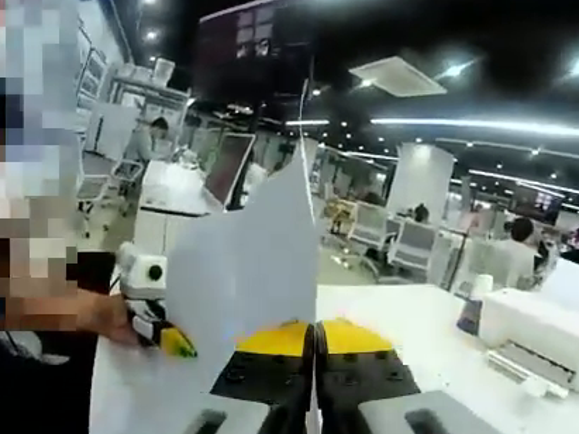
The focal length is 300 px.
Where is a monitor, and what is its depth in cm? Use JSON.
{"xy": [235, 145], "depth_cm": 93.8}
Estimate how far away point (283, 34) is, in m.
0.782
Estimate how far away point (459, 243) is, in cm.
346.3
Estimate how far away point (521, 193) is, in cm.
250.8
